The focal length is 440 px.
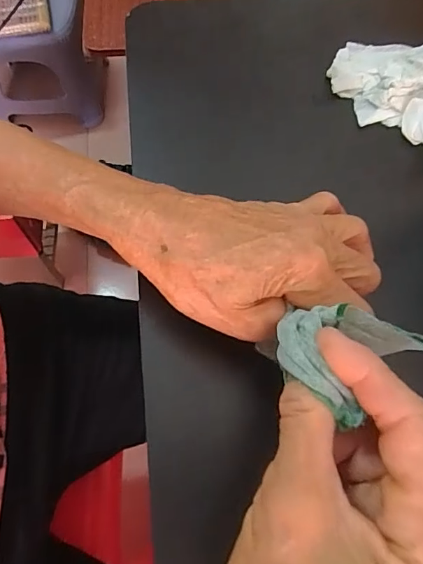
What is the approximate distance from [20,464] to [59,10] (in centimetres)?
103.9

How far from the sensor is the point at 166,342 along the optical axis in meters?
0.332

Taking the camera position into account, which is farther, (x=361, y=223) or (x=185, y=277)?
(x=361, y=223)

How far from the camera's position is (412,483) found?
159 millimetres

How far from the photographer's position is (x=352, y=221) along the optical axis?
242 millimetres

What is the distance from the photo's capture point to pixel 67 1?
3.216 feet

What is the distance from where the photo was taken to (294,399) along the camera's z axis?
180 mm

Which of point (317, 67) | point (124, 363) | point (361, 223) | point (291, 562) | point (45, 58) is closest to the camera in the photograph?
point (291, 562)

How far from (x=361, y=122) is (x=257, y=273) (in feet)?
0.624

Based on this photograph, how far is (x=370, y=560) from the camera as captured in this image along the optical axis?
157 millimetres

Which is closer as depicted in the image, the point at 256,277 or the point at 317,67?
the point at 256,277

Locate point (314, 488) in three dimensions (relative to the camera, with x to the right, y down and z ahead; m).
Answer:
(0.034, 0.065, 0.163)

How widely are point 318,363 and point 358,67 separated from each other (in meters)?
0.257

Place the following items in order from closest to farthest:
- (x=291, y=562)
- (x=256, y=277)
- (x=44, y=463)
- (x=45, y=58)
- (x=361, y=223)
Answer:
(x=291, y=562) < (x=256, y=277) < (x=361, y=223) < (x=44, y=463) < (x=45, y=58)

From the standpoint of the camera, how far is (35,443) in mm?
395

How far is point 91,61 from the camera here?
3.225ft

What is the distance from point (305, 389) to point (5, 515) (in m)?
0.304

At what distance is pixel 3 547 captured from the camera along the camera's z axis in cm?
37.0

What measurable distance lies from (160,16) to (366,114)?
0.202 m

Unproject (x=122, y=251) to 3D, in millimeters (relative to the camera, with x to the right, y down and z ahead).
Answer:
(-44, -17, 216)

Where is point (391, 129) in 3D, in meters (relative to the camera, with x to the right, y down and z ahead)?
(0.136, -0.117, 0.318)

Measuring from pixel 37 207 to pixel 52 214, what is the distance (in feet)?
0.033

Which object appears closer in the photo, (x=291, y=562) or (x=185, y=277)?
(x=291, y=562)
